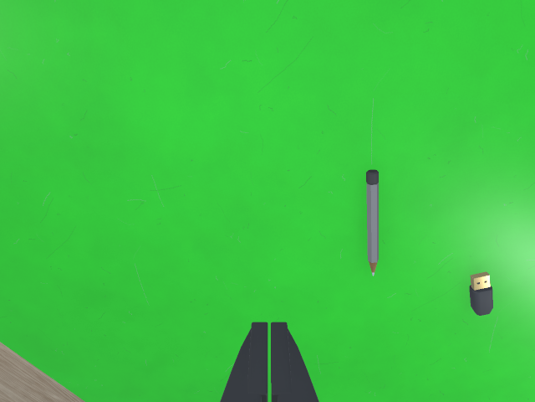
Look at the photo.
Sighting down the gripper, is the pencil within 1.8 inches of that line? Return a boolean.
false
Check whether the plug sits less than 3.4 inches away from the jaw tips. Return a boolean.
false
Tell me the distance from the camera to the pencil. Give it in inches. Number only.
8.5
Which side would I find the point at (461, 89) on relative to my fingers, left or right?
right
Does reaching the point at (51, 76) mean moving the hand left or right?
left
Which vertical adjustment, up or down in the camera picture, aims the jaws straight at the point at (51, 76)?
up
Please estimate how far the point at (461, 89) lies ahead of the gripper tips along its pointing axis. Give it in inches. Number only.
4.0
